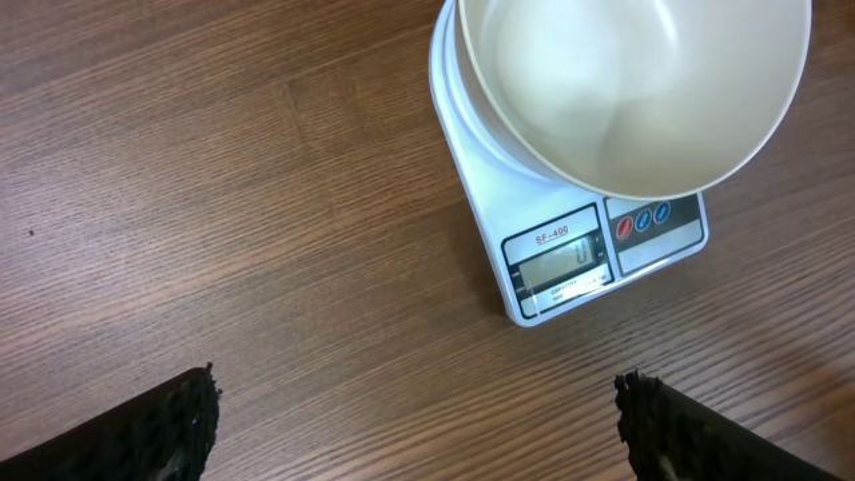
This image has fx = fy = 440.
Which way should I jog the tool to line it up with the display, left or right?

right

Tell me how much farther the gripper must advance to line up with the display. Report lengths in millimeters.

171

